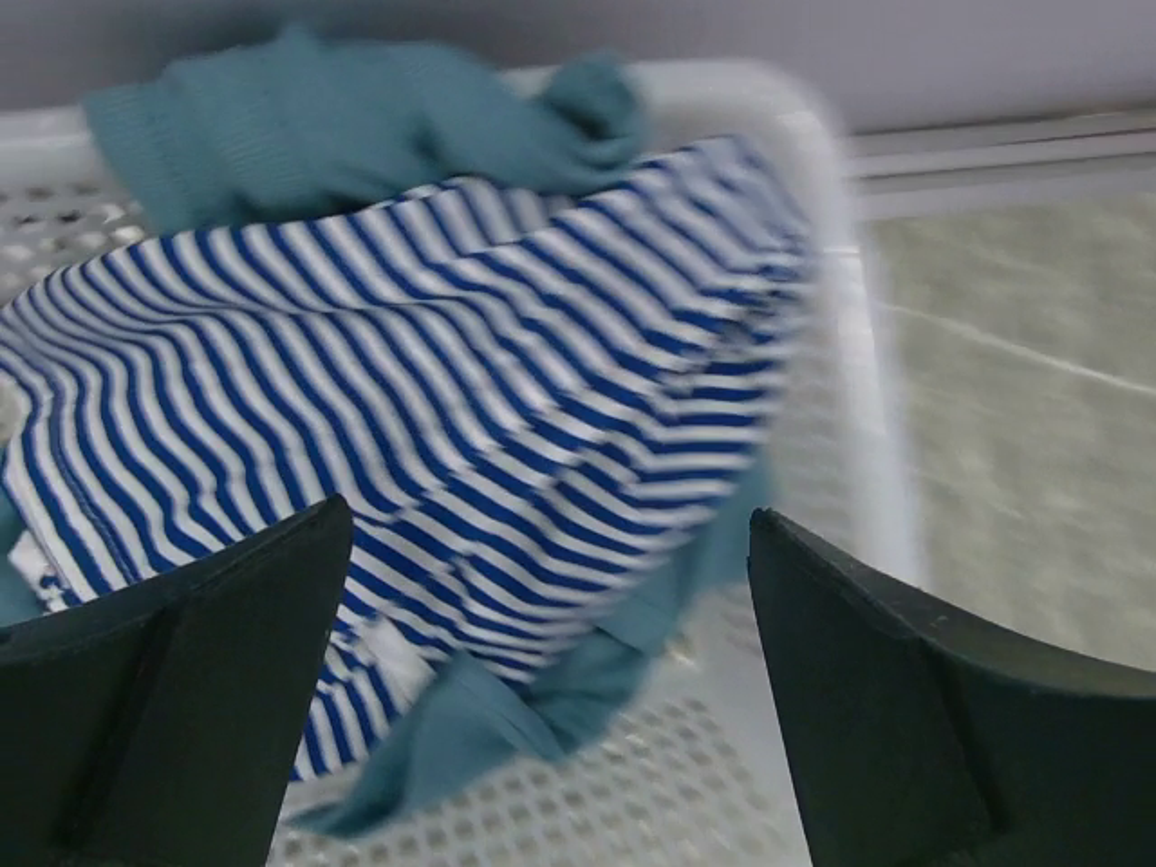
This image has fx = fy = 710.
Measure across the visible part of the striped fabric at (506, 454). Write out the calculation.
Actual size ≈ 24.2 cm
Edges: (44, 545), (778, 401)
Size in pixels = √((778 − 44)² + (545 − 401)²) = 748 px
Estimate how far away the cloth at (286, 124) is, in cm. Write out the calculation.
Actual size ≈ 13.6 cm
Edges: (96, 142), (630, 93)
Size in pixels = √((630 − 96)² + (142 − 93)²) = 536 px
Depth = focal length × actual size / size in pixels = 710 × 13.6 / 536 = 18.0 cm
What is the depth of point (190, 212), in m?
0.191
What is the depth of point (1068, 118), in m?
0.377
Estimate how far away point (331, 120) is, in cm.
18.2
